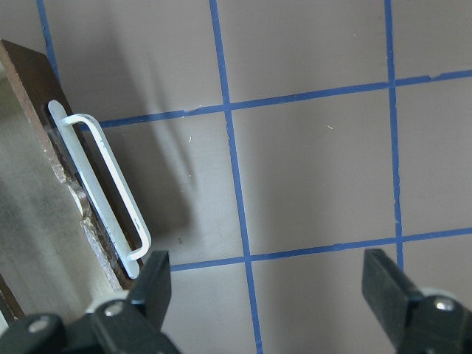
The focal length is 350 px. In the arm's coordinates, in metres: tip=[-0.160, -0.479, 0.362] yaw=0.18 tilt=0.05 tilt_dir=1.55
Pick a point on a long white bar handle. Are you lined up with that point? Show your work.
Long white bar handle: at (64, 122)
Spot straight below the gripper: (253, 163)
Error right in the picture ≈ -0.192 m
Error up in the picture ≈ 0.064 m
Picture right, in the arm's axes = (cos(yaw), sin(yaw)) = (cos(0.18), sin(0.18)) = (0.984, 0.179)
Picture up, in the arm's axes = (-sin(yaw), cos(yaw)) = (-0.179, 0.984)
Move = error right × picture right + error up × picture up = -0.192 × (0.984, 0.179) + 0.064 × (-0.179, 0.984) = (-0.200, 0.029) m
New position = tip + move = (-0.160, -0.479) + (-0.200, 0.029) = (-0.360, -0.450) m
Length of the move = √((-0.200)² + 0.029²) = 0.202 m
Lined up (within 0.02 m)? 0.202 ≥ 0.02, so no
